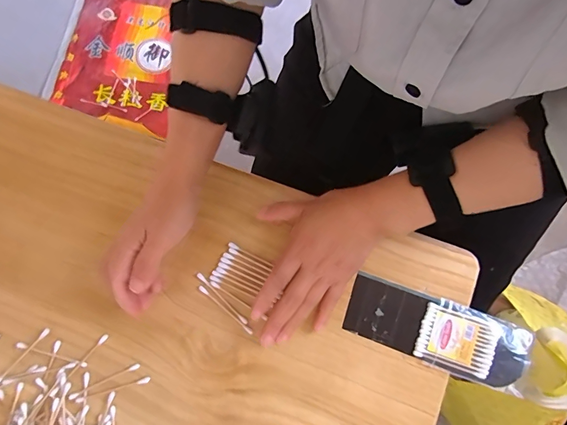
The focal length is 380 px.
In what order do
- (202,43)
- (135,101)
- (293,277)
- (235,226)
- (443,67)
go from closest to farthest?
(443,67)
(202,43)
(293,277)
(235,226)
(135,101)

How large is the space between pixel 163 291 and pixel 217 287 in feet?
0.181

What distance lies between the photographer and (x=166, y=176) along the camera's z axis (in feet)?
1.078

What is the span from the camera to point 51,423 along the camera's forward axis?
0.360 m

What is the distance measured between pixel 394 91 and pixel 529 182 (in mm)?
121

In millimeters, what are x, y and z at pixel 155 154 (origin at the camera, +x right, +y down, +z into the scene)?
(-144, -65, 425)

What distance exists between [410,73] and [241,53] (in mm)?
150

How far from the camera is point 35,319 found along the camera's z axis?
0.382 metres

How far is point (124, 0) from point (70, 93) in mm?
315

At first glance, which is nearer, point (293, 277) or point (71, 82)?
point (293, 277)

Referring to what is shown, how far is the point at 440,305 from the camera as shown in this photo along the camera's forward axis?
37.1 cm

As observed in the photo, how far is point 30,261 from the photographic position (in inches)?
15.61

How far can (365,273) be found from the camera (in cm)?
38.2

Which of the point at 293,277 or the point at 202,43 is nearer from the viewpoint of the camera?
the point at 202,43

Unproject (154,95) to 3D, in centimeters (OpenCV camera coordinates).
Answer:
(-35.0, -31.7, 102.5)

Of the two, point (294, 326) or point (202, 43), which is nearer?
point (202, 43)

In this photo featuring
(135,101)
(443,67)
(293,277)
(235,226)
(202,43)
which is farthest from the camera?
(135,101)

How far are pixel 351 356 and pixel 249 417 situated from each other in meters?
0.113

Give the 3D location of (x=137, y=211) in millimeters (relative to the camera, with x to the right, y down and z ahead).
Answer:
(-128, -1, 331)

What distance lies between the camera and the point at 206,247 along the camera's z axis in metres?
0.393

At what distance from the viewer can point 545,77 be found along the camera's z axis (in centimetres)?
20.2

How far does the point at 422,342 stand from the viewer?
364 mm
